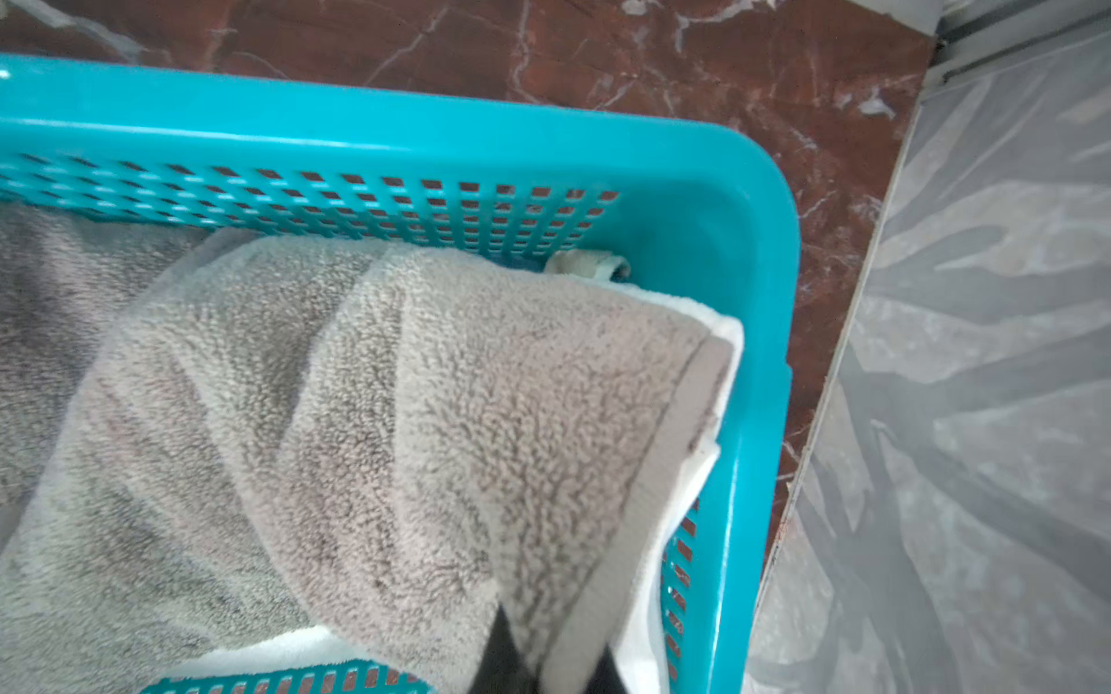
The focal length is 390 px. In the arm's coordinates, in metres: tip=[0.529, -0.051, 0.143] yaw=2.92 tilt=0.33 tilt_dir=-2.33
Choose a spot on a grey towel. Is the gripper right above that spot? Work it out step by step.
Grey towel: at (421, 421)
Going straight down, the gripper lands at: (498, 399)
Offset right in the image ~ -0.027 m
Offset up in the image ~ 0.032 m (as if seen from straight overhead; perspective puts the point's pixel below the landing spot)
Image right, in the arm's axes = (cos(yaw), sin(yaw)) = (cos(2.92), sin(2.92)) = (-0.976, 0.220)
Image up, in the arm's axes = (-sin(yaw), cos(yaw)) = (-0.220, -0.976)
Move = offset right * image right + offset up * image up = -0.027 * (-0.976, 0.220) + 0.032 * (-0.220, -0.976) = (0.019, -0.037) m
New position = tip + move = (0.529, -0.051) + (0.019, -0.037) = (0.548, -0.088) m
Length of the move = sqrt(0.019**2 + (-0.037)**2) = 0.042 m
Lined up (within 0.02 m)? 0.042 >= 0.02, so no
